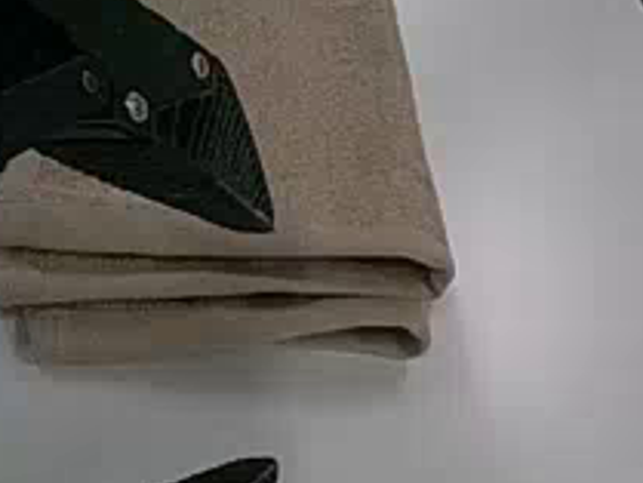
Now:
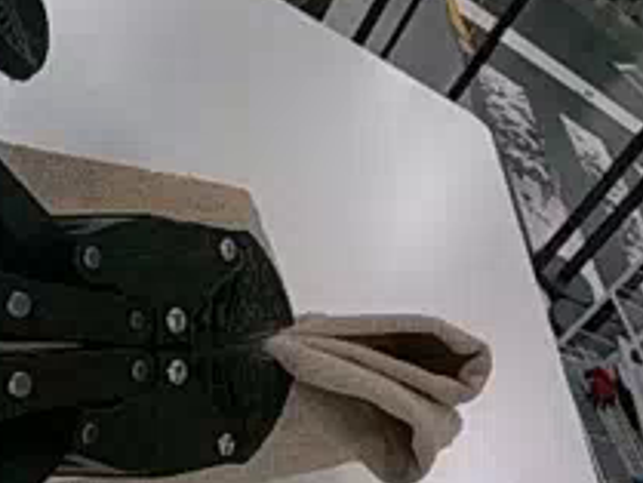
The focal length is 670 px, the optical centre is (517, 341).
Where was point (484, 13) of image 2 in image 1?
out of view
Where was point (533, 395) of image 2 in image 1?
[639, 52]
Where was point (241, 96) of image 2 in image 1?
out of view
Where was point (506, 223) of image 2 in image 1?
out of view
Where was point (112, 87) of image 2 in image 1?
out of view
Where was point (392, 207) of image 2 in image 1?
out of view
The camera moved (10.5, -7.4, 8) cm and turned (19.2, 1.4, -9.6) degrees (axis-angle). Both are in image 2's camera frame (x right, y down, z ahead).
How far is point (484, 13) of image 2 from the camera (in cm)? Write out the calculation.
Match in image 1: out of view, so can't triangulate
Estimated depth ≈ 494.6 cm
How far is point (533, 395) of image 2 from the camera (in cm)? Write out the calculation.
Match in image 1: (639, 52)
Lens distortion: small
With the camera's turn undone = (639, 52) rotated by (-19.2, -1.4, 9.6) degrees = (638, 313)
Disparity in x = 638 − 533 = 105 px
Pixels from centre = 638 − 517 = 121 px
Depth = (focal length × move right − pixels from centre × move ahead) / disparity = (670 × 10.5 − 121 × 8) / 105 = (7035 − 968) / 105 = 6067 / 105 = 57.8 cm
